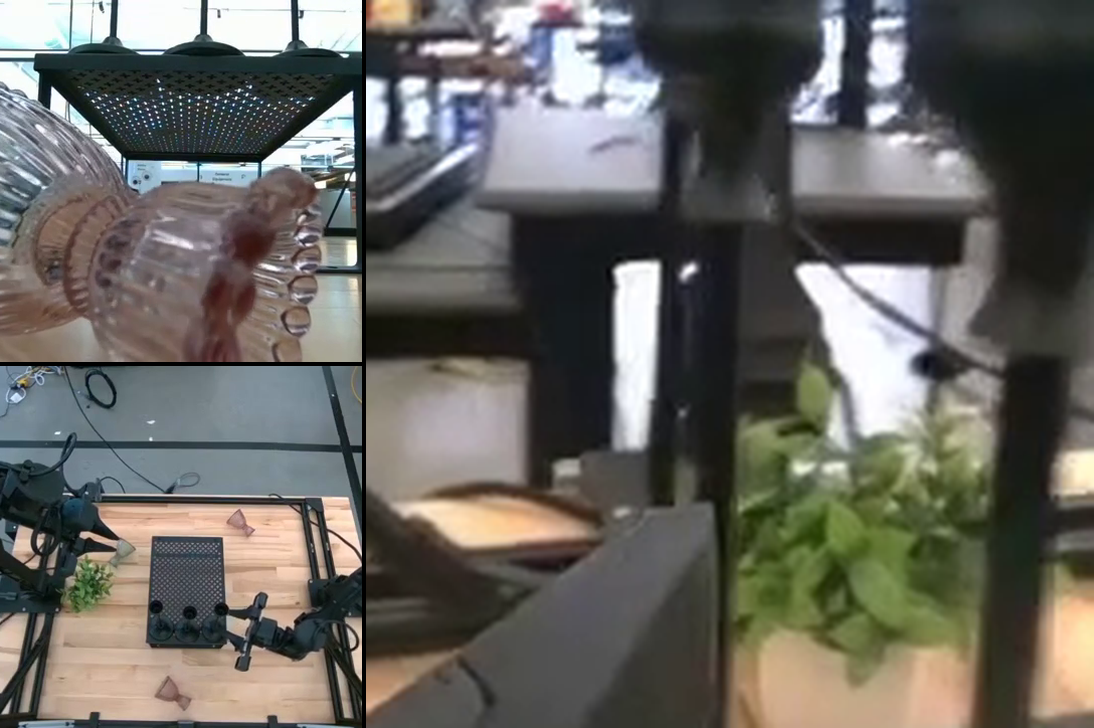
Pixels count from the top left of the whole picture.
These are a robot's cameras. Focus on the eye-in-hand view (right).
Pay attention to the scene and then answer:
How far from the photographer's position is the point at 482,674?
0.07m

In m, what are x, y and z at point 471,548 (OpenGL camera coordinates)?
(-0.136, -0.097, -0.695)

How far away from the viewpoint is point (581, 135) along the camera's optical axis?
4.342ft

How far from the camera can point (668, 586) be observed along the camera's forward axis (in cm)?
8.4

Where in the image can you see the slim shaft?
[1017,599]

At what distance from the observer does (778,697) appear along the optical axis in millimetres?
533

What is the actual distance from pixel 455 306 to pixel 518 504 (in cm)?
30.3

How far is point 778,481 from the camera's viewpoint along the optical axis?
50.5cm

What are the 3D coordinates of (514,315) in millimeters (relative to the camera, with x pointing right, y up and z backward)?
(-170, 40, -1044)

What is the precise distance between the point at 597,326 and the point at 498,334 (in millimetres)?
80

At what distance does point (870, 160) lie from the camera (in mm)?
1247

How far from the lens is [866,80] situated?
1535 mm

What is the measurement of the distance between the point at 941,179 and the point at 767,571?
733 millimetres

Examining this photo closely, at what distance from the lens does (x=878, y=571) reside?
47.8 cm
